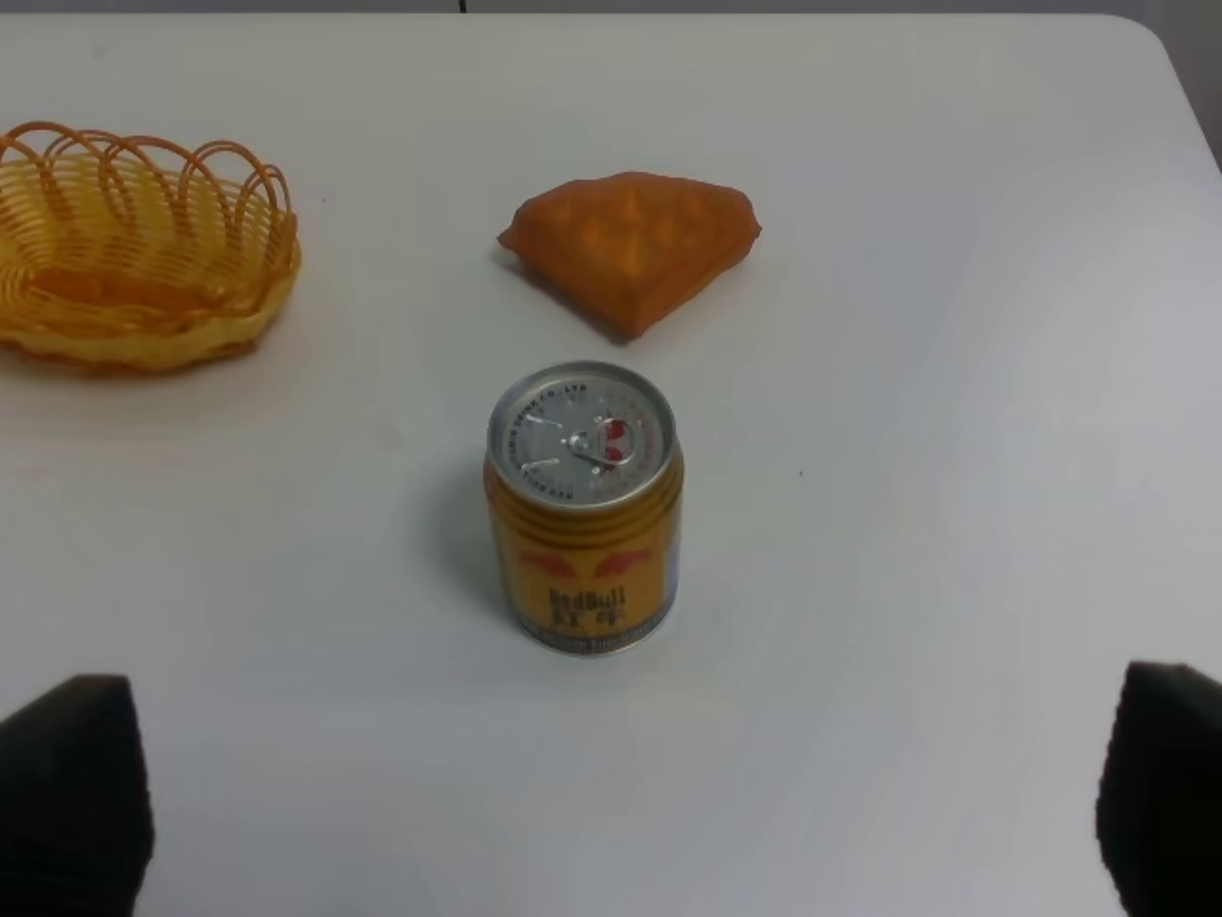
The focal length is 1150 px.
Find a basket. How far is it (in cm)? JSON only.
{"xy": [144, 316], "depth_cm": 49.8}
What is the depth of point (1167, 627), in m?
0.411
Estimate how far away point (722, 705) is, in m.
0.395
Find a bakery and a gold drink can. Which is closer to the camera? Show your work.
Bakery: pixel (631, 247), depth ≈ 48.7 cm
Gold drink can: pixel (583, 505), depth ≈ 34.7 cm
Comparison: 34.7 < 48.7
Closer to the camera: gold drink can
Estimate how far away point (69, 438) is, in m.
0.472
